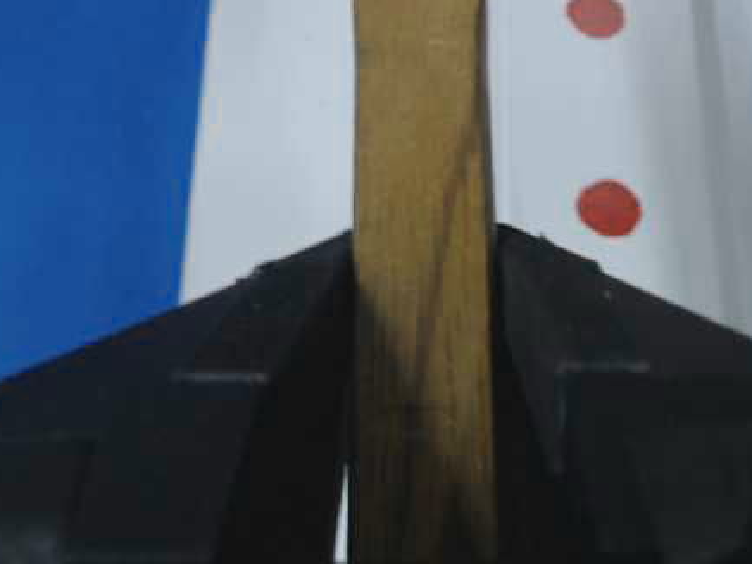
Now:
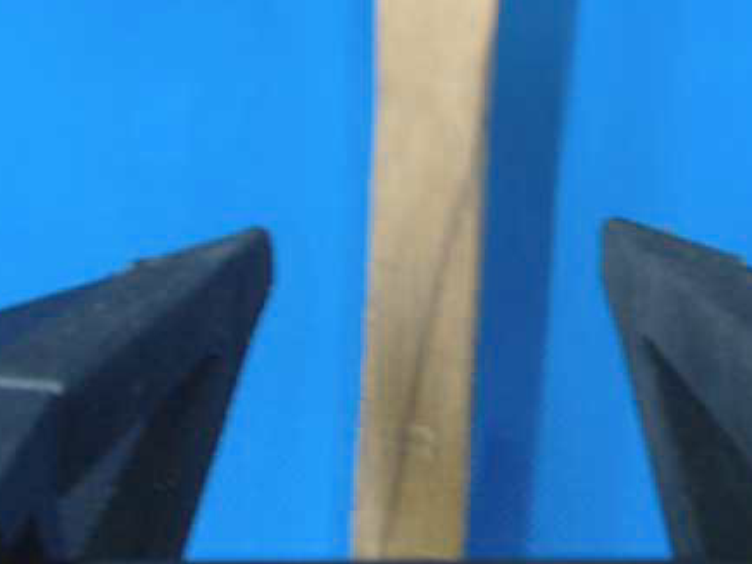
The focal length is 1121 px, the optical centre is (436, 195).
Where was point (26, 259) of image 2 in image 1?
out of view
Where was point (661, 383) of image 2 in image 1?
on the gripper
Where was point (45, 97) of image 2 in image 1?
out of view
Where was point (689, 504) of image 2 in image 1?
on the gripper
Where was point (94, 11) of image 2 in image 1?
out of view
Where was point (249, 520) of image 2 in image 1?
out of view
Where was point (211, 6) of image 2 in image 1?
out of view
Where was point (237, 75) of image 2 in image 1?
out of view
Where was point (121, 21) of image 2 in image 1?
out of view
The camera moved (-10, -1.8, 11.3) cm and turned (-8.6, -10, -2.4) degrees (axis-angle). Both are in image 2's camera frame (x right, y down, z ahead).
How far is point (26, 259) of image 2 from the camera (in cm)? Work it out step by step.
Same point in image 1: out of view, so can't triangulate
Depth ≈ 19.2 cm
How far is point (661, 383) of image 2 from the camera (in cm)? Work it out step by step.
Same point in image 1: it moves with the camera, so can't triangulate
Depth ≈ 13.6 cm
